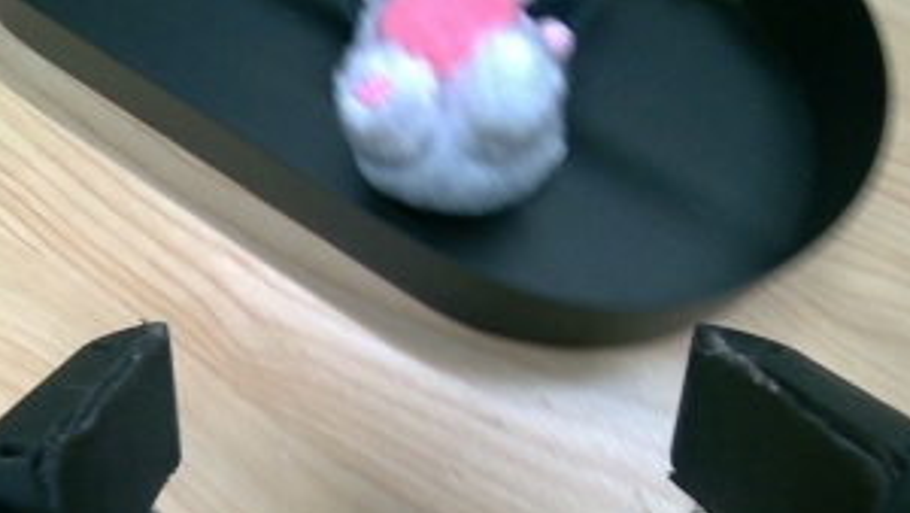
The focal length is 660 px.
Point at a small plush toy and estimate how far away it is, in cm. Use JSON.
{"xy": [450, 86], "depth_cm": 15.0}
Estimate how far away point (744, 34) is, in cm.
20.7
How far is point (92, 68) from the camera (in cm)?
18.6
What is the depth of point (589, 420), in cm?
16.6
